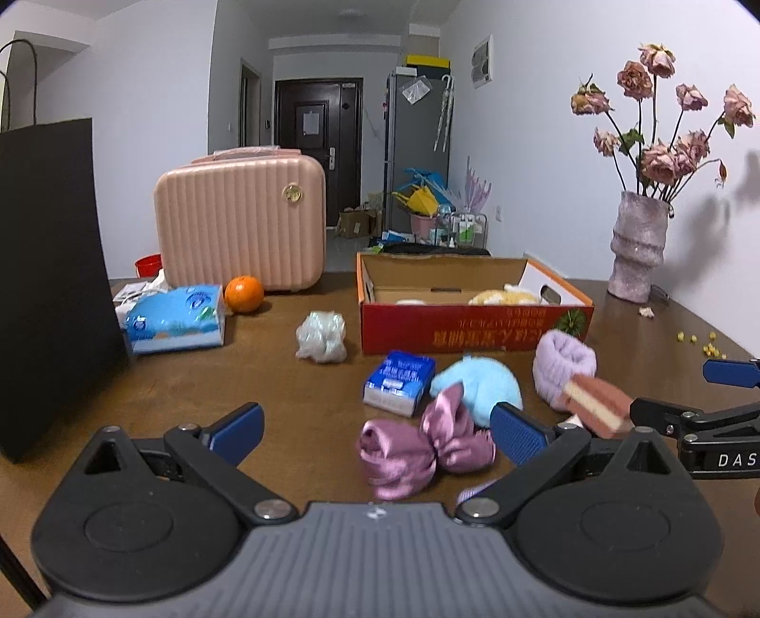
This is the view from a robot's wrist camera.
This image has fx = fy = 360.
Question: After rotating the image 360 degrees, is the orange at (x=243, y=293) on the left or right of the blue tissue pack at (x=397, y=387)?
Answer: left

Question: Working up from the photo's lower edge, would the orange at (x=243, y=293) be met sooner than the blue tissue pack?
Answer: no

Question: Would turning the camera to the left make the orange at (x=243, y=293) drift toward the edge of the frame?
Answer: no

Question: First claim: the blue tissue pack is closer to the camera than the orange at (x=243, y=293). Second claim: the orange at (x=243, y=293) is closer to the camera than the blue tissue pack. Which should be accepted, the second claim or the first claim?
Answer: the first claim

